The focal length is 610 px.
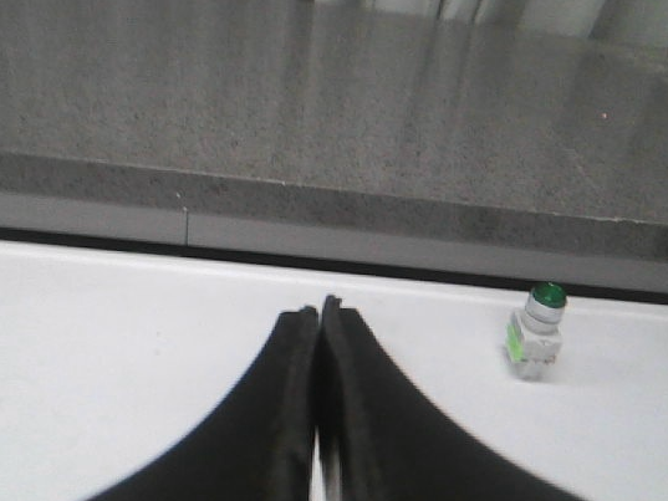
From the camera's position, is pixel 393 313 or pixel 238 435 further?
pixel 393 313

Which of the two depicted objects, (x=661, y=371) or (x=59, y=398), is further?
(x=661, y=371)

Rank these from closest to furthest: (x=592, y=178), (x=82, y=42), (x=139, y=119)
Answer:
(x=139, y=119), (x=592, y=178), (x=82, y=42)

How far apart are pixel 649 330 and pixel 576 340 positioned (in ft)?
0.26

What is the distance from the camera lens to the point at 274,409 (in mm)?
83

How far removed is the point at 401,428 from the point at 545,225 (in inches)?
19.55

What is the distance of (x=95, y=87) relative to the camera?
605mm

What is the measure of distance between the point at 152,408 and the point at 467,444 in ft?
1.27

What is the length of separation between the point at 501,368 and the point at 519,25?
0.84m

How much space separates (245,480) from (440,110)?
0.67m

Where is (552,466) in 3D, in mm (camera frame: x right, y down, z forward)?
(150, 148, 439)

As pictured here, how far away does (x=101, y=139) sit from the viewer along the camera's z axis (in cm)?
51.8

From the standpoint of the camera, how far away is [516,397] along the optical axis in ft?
1.60

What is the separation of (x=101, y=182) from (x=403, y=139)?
0.29 m

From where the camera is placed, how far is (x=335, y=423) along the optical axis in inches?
3.70

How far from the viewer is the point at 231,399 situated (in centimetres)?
8.7

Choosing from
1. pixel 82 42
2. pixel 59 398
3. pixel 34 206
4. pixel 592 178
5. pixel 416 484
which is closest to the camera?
pixel 416 484

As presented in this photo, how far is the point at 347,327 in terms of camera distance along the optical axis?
0.11m

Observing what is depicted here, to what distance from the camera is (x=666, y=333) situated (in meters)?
0.57

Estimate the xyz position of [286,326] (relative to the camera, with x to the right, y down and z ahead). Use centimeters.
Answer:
(-0.9, 1.4, 11.3)

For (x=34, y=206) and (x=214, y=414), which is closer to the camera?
(x=214, y=414)

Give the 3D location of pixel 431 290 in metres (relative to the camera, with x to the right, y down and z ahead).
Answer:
(0.090, 0.037, 0.576)

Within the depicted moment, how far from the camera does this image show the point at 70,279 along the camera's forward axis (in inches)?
20.17
